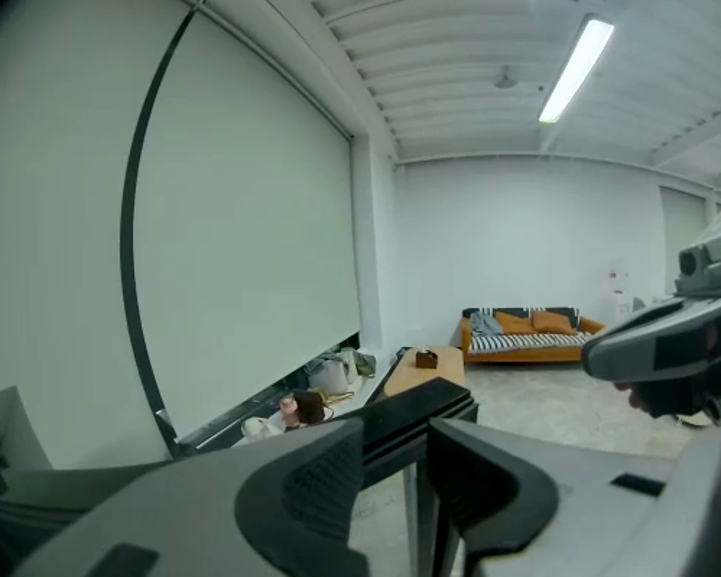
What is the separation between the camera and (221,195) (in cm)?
92.5

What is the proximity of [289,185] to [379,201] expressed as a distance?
3.862 ft

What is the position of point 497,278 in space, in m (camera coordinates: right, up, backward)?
(1.897, 0.178, -2.672)

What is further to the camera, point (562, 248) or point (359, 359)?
point (562, 248)

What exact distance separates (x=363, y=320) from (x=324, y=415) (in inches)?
47.18

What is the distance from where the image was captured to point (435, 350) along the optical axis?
186.4 centimetres

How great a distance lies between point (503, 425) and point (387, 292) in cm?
173.9

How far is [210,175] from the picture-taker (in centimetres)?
86.1

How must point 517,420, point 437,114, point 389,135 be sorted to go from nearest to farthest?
point 517,420, point 437,114, point 389,135

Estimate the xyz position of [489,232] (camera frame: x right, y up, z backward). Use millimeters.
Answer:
(1751, 827, -2678)

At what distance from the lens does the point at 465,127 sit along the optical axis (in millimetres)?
2261

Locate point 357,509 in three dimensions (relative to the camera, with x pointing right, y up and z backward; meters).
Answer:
(-0.064, -1.159, -0.825)

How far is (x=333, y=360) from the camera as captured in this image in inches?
55.75

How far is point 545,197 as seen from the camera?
91.42 inches

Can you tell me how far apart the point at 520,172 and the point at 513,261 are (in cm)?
129.9

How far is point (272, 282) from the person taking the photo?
1.21 metres

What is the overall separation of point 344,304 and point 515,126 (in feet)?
9.80

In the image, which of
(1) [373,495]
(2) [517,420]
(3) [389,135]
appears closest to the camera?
(1) [373,495]

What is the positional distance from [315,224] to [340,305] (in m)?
0.69

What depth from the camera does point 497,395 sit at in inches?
63.88

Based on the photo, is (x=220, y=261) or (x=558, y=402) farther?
(x=558, y=402)

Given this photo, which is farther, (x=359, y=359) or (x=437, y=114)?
(x=437, y=114)

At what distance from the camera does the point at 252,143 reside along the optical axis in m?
1.06
